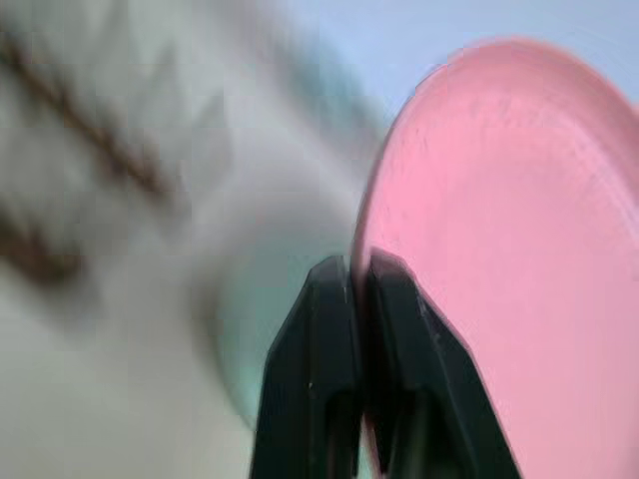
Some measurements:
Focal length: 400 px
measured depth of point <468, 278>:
0.131 m
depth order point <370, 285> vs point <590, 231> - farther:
point <590, 231>
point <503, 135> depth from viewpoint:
0.149 m
